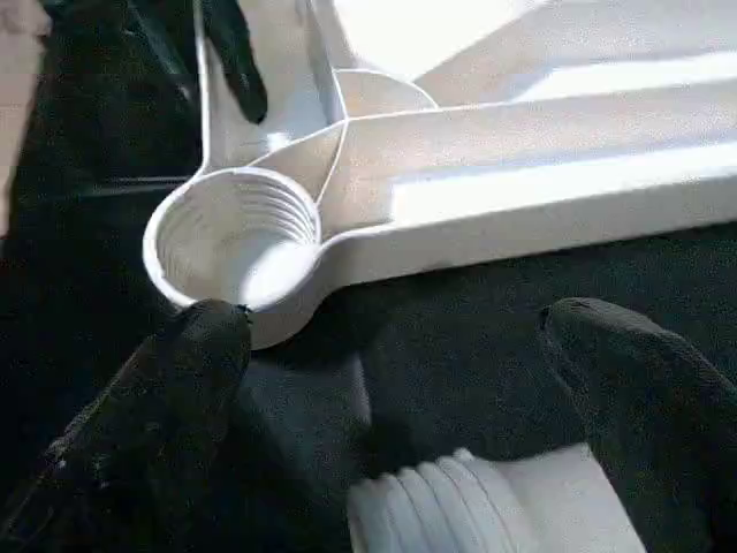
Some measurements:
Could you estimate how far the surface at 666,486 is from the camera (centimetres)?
5.7
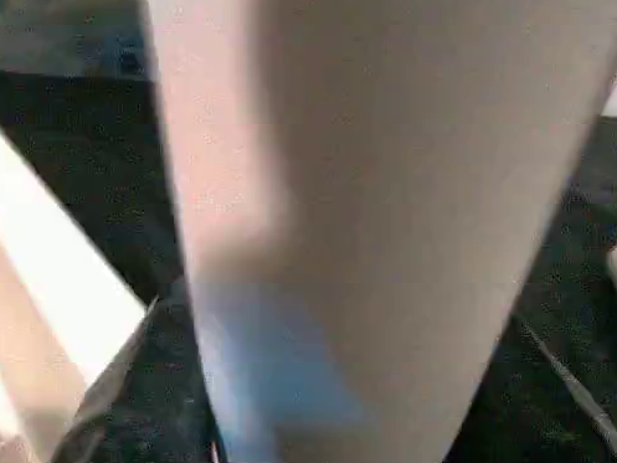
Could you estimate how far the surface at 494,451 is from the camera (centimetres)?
6.9
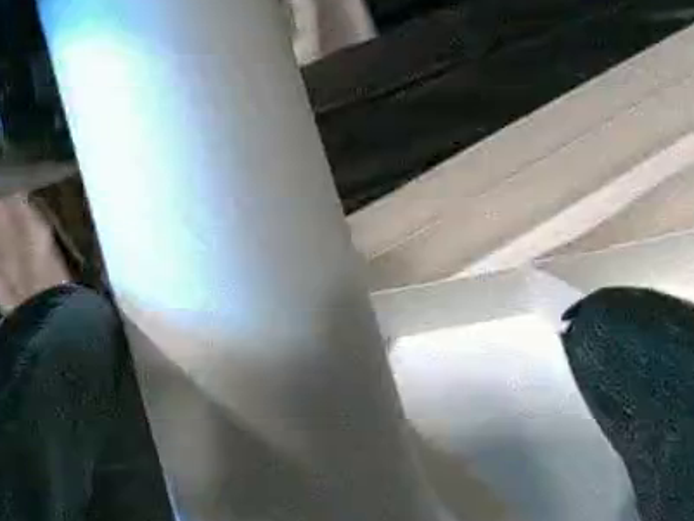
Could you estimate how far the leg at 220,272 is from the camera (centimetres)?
9.2
